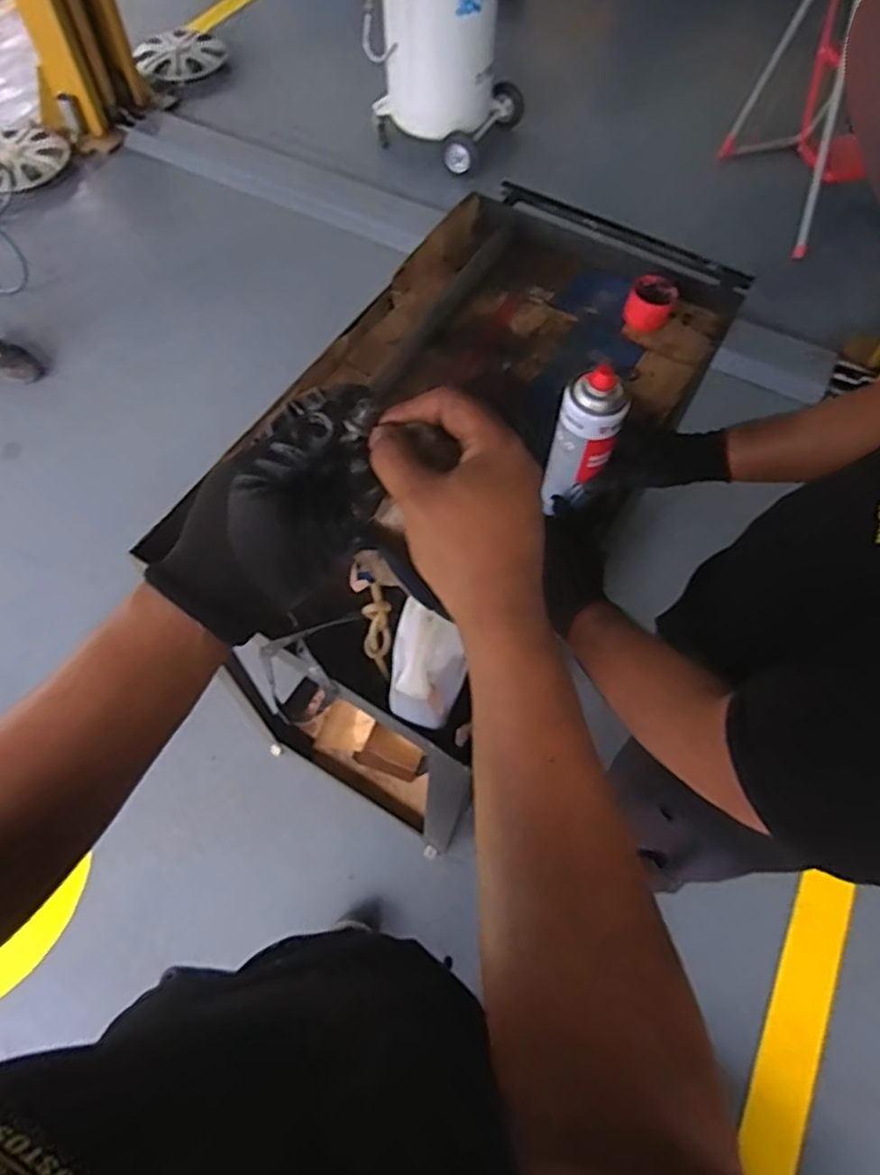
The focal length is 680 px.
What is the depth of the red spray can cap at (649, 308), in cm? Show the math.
Endpoints: (663, 276), (634, 334)
Physical size ≈ 9.5 cm
Size in the image = √((663 - 634)² + (334 - 276)²) = 65 px
Depth = focal length × physical size / size in the image = 680 × 9.5 / 65 = 99.4 cm
